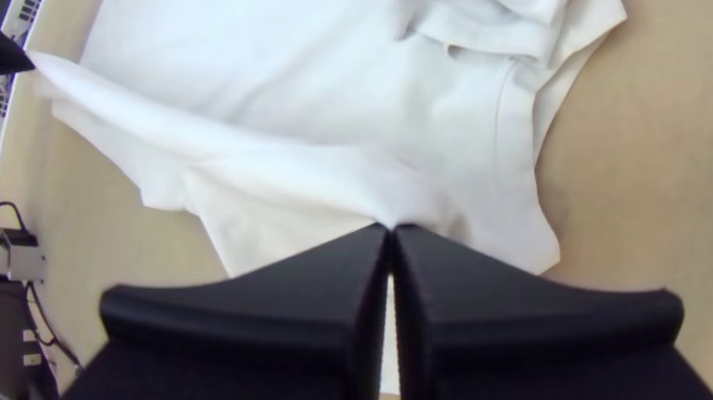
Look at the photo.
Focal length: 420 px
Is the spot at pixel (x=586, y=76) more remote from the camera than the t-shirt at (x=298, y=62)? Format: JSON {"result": false}
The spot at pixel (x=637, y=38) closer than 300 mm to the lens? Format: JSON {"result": true}
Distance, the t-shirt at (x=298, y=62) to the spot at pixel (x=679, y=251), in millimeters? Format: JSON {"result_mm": 299}
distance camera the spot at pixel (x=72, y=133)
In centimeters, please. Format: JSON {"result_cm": 46.0}
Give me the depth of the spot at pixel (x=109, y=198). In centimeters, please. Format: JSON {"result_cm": 40.9}
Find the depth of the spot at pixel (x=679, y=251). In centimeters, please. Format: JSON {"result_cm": 19.6}
